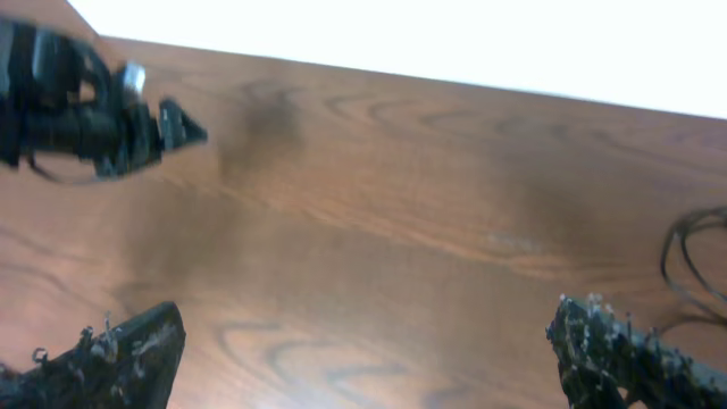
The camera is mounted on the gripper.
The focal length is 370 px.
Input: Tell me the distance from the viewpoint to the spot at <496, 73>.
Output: 68.5 cm
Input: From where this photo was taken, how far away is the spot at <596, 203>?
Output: 57.5 cm
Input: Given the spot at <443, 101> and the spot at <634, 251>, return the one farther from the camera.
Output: the spot at <443, 101>
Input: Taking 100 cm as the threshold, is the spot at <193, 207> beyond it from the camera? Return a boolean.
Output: false
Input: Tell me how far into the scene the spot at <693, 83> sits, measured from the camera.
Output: 58.2 cm
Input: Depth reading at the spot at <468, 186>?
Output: 62.3 cm
